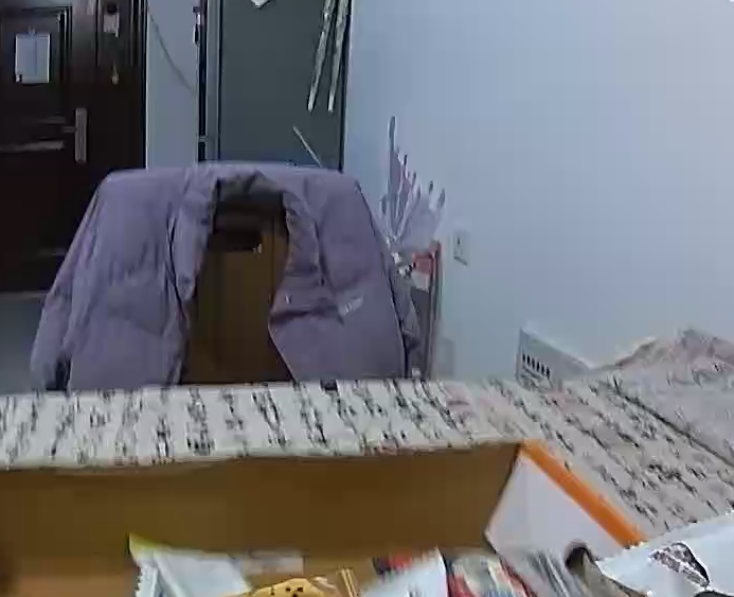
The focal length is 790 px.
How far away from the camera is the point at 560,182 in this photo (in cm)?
158.9

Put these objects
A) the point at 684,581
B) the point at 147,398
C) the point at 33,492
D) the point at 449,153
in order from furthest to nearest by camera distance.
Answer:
the point at 449,153
the point at 147,398
the point at 33,492
the point at 684,581

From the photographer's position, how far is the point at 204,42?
9.754 ft

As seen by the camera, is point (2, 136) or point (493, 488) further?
point (2, 136)

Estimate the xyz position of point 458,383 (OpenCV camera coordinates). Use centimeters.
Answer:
(9.1, 8.2, 78.3)

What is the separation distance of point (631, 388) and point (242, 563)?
51.5 centimetres

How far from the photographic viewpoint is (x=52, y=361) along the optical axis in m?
1.202

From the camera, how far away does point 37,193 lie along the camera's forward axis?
438.1 cm

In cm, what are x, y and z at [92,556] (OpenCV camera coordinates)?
(-14.7, 13.6, 39.2)

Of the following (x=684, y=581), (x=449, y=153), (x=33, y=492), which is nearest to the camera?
(x=684, y=581)

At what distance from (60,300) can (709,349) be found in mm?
955

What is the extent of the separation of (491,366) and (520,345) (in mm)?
185

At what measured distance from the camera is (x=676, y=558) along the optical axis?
0.186 metres

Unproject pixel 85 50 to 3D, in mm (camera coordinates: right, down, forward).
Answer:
(-1588, -1525, 4328)

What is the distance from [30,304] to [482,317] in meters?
3.133

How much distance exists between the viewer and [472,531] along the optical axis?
1.489ft

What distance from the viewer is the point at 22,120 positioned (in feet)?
14.065

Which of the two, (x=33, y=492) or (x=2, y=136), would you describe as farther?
(x=2, y=136)

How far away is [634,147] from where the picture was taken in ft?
4.384

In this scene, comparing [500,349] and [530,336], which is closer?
[530,336]

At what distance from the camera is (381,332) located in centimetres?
129.4

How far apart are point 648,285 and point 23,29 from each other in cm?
409.9

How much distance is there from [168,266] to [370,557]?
2.788 ft
